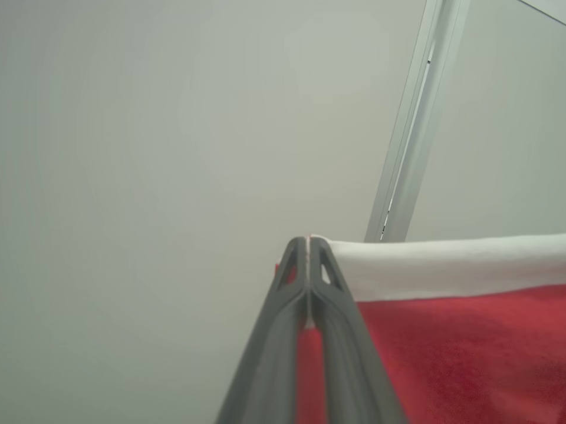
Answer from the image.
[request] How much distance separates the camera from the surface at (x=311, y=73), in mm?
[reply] approximately 384 mm
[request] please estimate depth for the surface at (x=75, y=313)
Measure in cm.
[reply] approximately 41.1 cm
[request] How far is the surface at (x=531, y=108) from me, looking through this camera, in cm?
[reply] approximately 45.1 cm
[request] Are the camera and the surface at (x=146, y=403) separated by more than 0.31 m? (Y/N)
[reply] Y
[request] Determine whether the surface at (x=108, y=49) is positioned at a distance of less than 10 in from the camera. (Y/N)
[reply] N
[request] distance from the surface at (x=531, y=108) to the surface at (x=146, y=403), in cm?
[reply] approximately 78.4 cm
